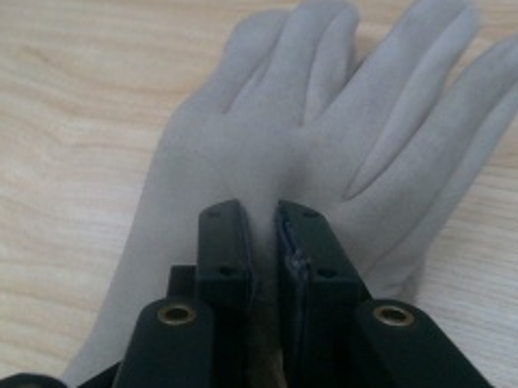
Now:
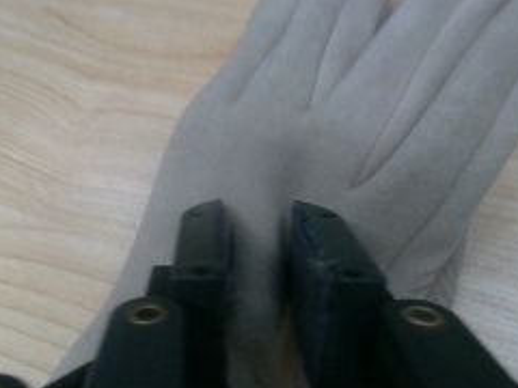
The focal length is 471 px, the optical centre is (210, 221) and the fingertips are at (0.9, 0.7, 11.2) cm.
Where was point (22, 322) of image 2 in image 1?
[12, 354]
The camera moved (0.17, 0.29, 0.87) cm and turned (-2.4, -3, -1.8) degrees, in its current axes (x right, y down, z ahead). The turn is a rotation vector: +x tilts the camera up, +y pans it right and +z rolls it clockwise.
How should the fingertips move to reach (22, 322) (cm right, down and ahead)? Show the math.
Same point in image 1: (12, 354)
Lens distortion: small
Without the rotation = (12, 354) rotated by (2.4, 3, 1.8) degrees = (39, 325)
Shift in x = 39 - 22 = 17 px
Pixels from centre = 39 - 210 = -171 px
Depth = (focal length · move right - pixels from centre · move ahead) / shift = (471 · 0.17 - (-171) · 0.87) / 17 = (80.07 - (-148.77)) / 17 = 228.84 / 17 = 13.5 cm
Right of the camera = (x - centre x) · depth / focal length = (22 - 210) · 13.5 / 471 = -5.4 cm
Down from the camera = (y - centre y) · depth / focal length = (322 - 221) · 13.5 / 471 = 2.9 cm
Offset = (right, down, depth) - fingertips = (-5.4, 2.9, 13.5) - (0.9, 0.7, 11.2) = (-6.3, 2.2, 2.3) cm
Between the fingers? no
